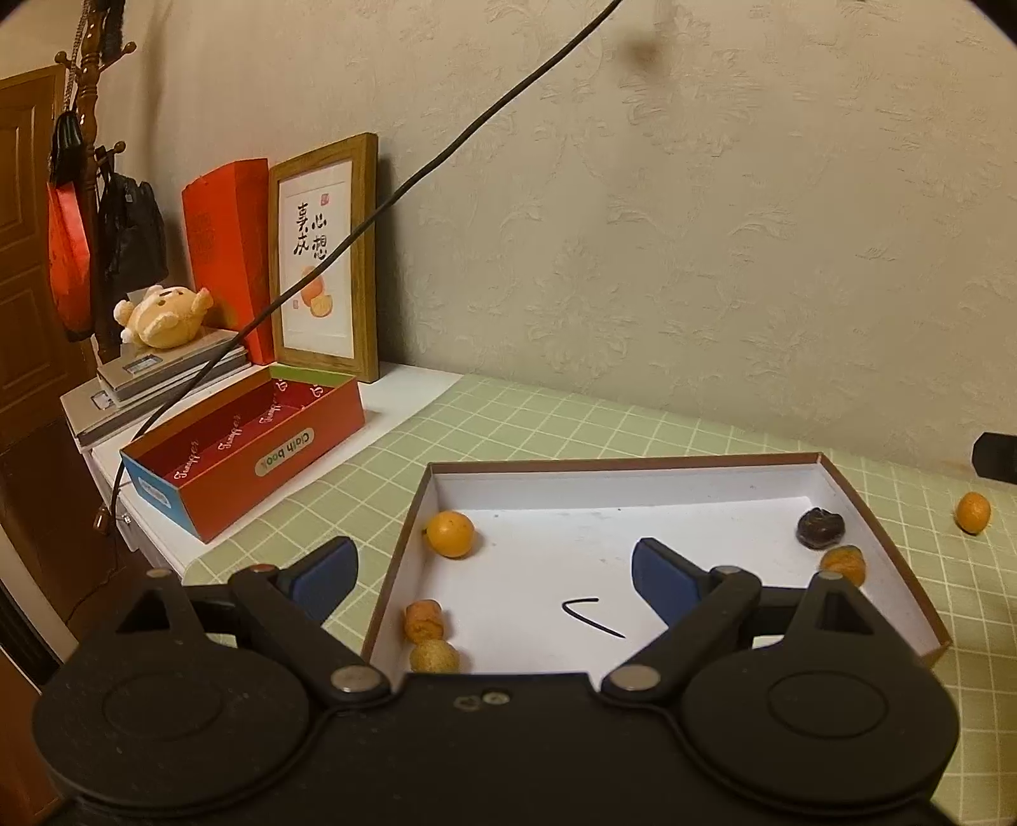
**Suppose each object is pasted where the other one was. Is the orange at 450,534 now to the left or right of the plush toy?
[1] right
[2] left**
2

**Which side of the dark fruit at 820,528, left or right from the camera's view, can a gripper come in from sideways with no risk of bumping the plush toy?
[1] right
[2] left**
1

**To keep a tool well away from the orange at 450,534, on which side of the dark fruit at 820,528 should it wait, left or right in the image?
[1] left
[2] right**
2

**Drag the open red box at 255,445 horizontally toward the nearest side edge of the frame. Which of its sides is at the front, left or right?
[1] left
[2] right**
1

